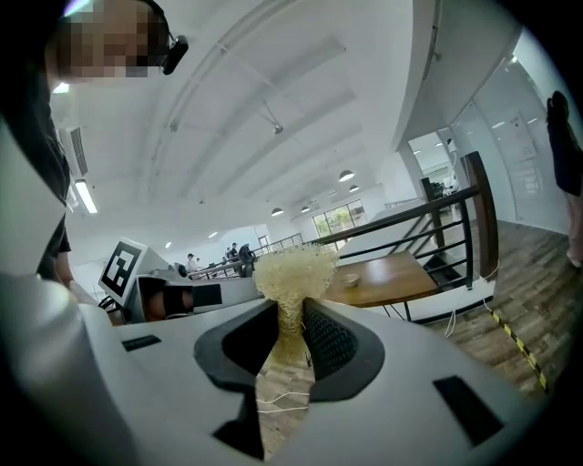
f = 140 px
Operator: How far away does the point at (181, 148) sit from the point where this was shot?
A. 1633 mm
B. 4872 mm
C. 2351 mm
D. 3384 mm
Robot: C
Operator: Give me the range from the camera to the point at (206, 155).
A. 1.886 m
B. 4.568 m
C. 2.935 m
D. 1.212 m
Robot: C
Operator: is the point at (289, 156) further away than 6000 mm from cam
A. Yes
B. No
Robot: B
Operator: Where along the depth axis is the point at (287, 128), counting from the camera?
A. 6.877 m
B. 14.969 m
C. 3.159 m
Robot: C
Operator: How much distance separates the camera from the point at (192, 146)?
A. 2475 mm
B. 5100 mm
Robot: A
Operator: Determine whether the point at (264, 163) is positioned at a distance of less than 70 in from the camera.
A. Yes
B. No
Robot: B
